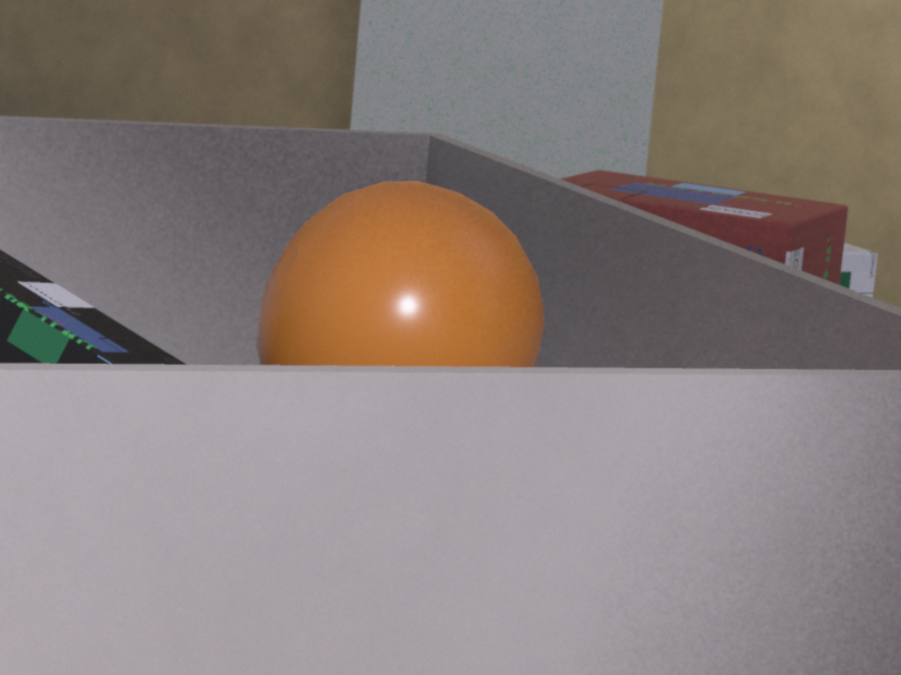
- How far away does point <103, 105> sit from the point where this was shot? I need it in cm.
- 391.3 centimeters
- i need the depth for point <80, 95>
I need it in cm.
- 391.7 centimeters
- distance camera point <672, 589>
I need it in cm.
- 66.0 centimeters
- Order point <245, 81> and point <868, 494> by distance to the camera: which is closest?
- Point <868, 494>
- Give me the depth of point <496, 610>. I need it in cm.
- 64.5 centimeters
